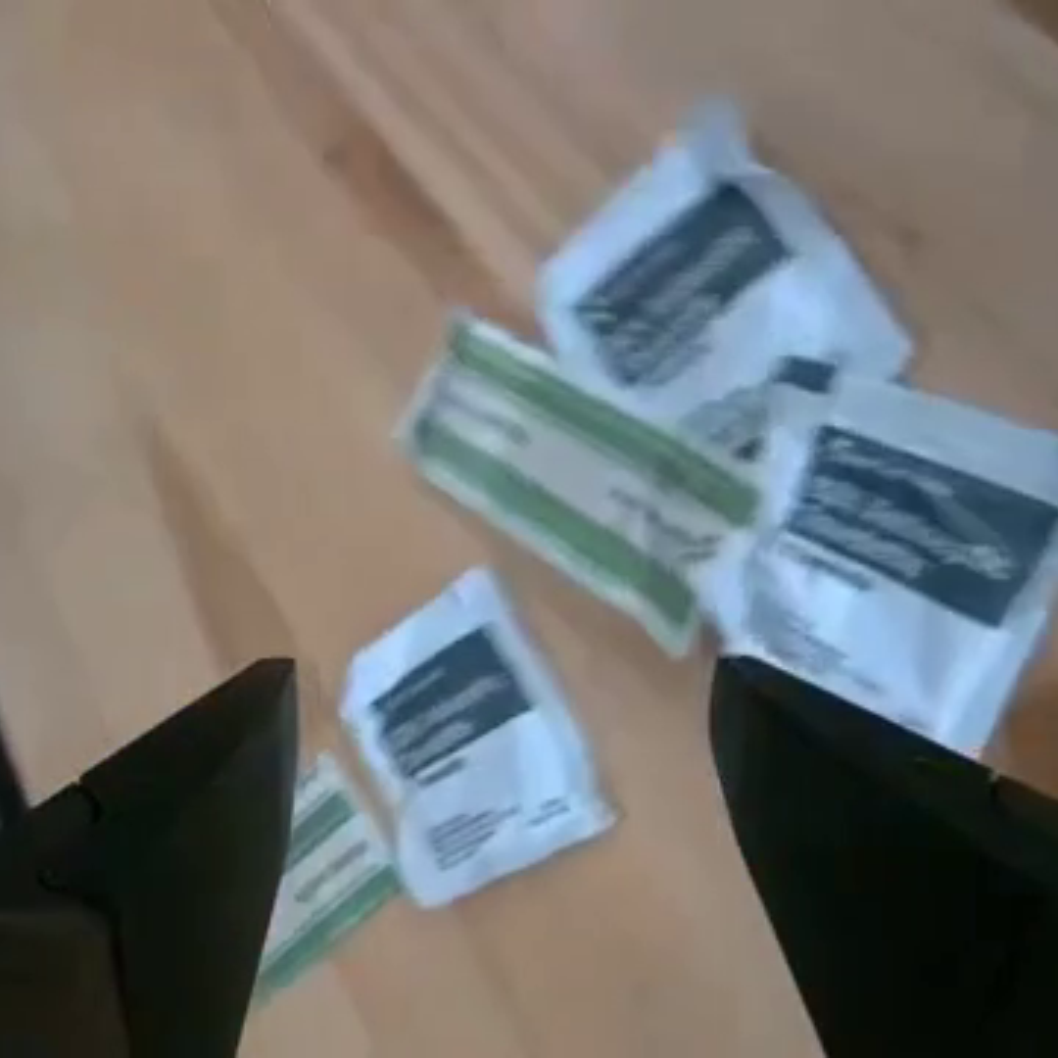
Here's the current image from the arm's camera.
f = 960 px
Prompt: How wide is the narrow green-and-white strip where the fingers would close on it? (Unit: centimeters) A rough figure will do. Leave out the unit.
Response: 3

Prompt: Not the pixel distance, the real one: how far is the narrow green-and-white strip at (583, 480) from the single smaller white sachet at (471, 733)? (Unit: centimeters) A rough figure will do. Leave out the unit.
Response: 6

